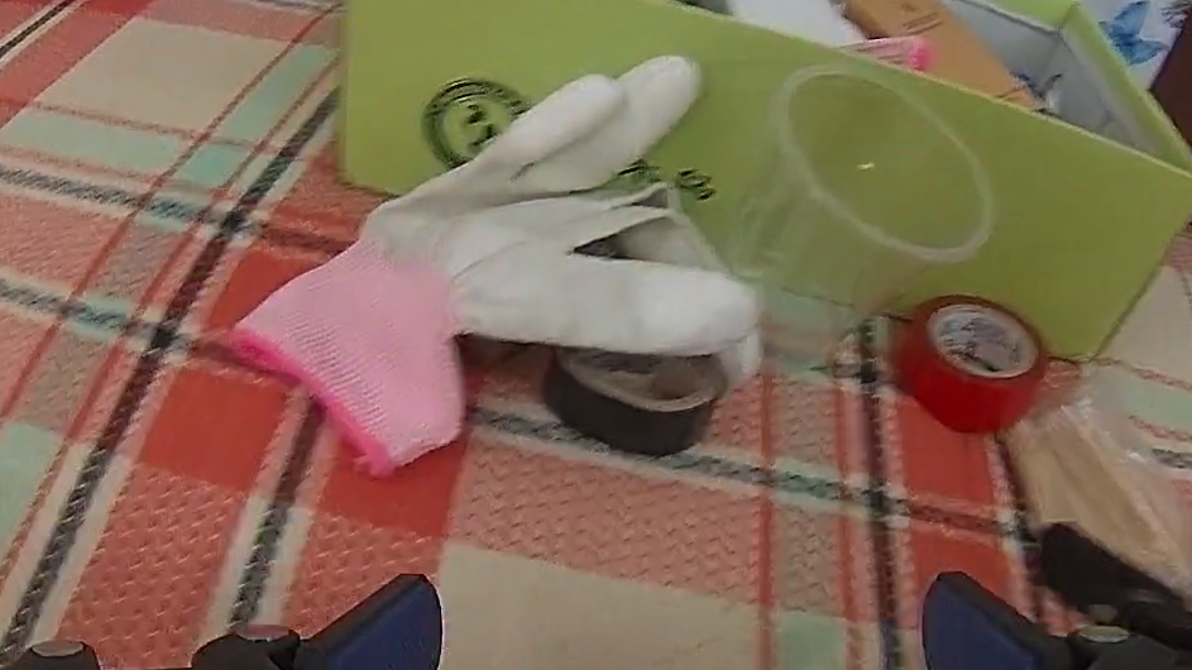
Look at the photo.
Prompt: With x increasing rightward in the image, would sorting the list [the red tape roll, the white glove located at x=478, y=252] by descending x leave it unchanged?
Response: yes

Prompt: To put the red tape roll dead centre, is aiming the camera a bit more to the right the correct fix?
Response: yes

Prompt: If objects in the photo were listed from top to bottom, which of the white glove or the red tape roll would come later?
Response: the red tape roll

